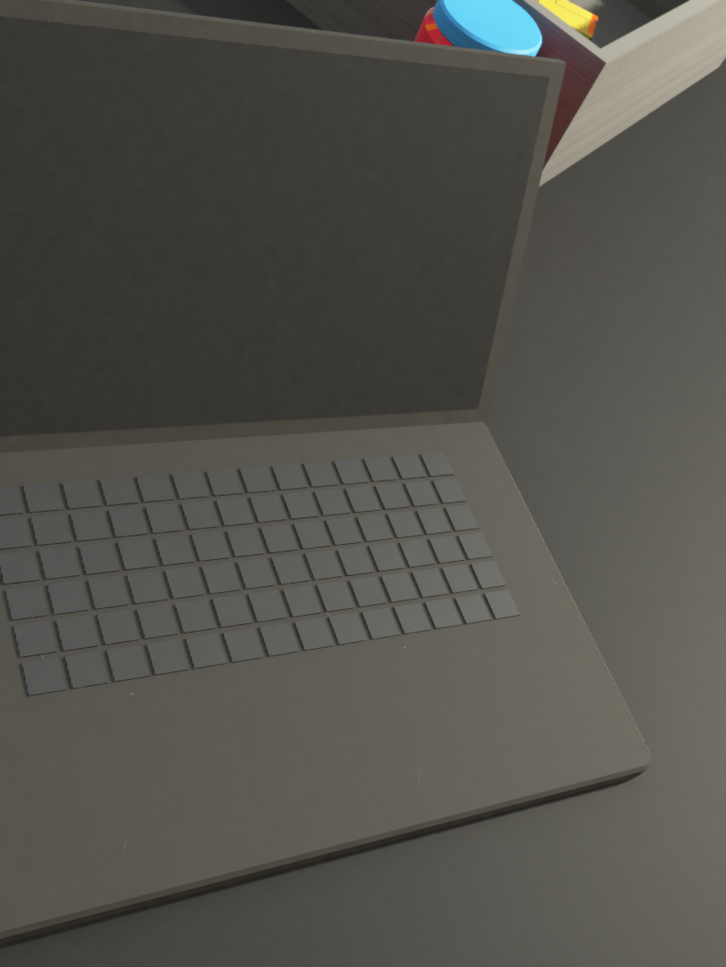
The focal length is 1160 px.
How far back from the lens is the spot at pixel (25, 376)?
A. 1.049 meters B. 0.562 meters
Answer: B.
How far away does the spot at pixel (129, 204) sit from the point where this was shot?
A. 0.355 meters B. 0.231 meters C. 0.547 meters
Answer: C.
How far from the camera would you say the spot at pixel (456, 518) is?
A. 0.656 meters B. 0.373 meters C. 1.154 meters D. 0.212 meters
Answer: A.
